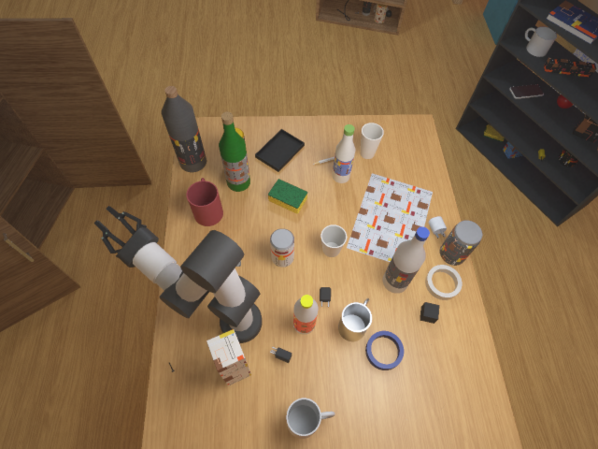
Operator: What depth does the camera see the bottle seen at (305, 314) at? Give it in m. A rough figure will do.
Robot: Roughly 1.0 meters from the viewpoint.
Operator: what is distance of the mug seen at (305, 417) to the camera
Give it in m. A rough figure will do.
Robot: It's 1.1 meters away.
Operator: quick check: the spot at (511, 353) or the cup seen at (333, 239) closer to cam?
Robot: Going with the cup seen at (333, 239).
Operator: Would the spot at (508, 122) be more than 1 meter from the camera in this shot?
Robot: Yes
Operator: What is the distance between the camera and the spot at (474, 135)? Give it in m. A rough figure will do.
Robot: 2.3 meters, roughly.
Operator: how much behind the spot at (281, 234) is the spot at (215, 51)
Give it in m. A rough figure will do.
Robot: 1.4 meters farther.
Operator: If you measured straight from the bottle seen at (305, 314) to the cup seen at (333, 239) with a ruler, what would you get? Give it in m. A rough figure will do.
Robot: Approximately 0.3 meters.
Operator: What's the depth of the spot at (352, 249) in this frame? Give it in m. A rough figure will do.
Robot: Estimated at 1.3 meters.
